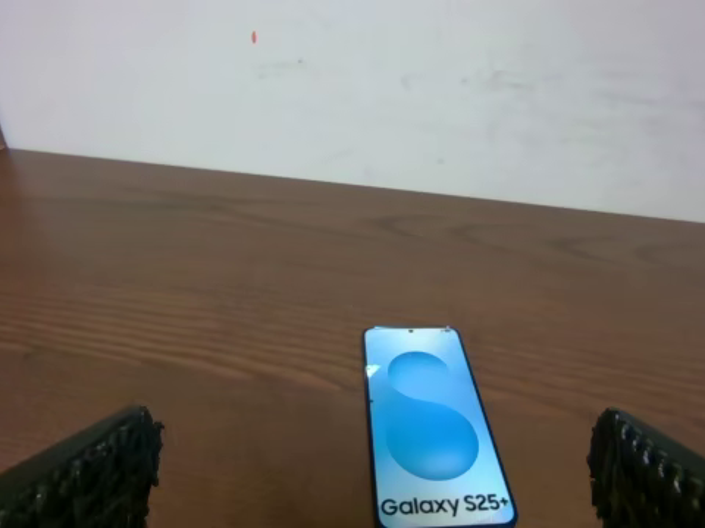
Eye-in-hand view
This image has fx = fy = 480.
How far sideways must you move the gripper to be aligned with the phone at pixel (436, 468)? 3.3 cm to the right.
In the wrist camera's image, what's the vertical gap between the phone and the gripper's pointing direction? 15.1 cm down.
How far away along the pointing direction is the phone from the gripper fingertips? Approx. 12.1 cm.
